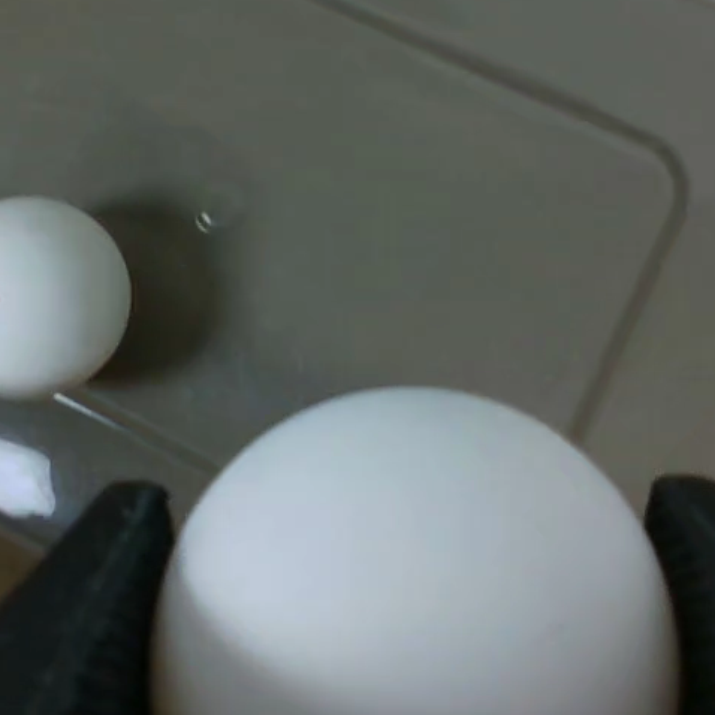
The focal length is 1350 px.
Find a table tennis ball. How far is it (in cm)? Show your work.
Pixel: (413, 599)
Edges: (169, 566), (657, 566)
Span in the image = 657 - 169 = 488 px
Physical span ~ 3.5 cm
Distance from the camera = focal length * physical span / span in the image = 1350 * 3.5 / 488 = 9.7 cm
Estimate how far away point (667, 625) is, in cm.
9.8
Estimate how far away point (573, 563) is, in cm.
9.2
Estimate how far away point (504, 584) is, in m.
0.09
